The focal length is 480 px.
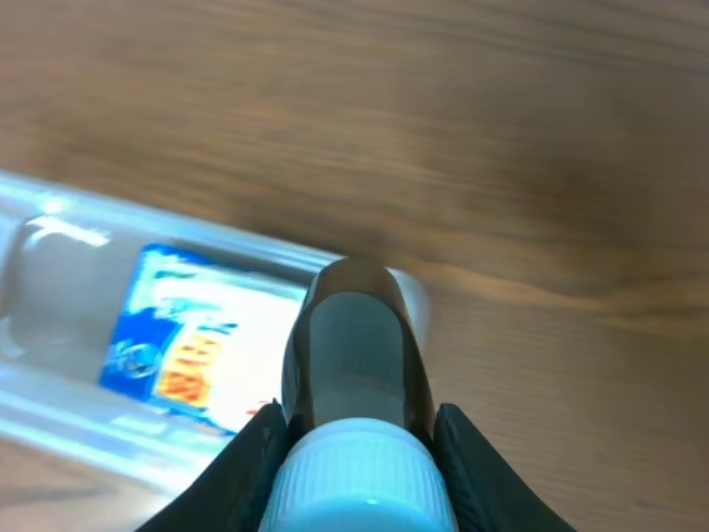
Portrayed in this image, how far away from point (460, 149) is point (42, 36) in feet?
1.175

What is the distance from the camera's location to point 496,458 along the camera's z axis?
7.1cm

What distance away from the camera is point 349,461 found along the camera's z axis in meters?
0.073

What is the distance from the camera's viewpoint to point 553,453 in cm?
31.6

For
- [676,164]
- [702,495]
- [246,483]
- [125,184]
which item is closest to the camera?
[246,483]

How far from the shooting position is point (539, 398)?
322mm

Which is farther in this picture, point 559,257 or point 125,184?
point 125,184

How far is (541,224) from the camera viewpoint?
1.118ft

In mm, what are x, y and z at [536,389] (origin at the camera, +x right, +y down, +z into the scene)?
(123, 83, 323)

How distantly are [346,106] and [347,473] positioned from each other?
333 millimetres

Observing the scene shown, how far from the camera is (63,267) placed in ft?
1.204

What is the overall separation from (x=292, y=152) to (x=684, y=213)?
0.284 meters

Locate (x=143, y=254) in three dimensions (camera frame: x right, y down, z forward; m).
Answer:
(-0.142, -0.008, 0.328)

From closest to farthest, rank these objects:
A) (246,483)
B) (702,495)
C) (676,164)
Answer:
(246,483)
(702,495)
(676,164)

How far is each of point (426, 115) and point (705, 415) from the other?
0.279m

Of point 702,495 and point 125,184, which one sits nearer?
point 702,495

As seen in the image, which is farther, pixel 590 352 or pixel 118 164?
pixel 118 164

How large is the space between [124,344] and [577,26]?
0.400m

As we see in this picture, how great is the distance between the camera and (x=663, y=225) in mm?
333

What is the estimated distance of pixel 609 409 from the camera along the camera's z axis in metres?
0.317

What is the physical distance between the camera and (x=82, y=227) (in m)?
0.371

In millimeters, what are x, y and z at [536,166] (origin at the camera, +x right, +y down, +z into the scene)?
(132, -72, 348)

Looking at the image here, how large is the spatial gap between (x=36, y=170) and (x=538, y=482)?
1.435 feet
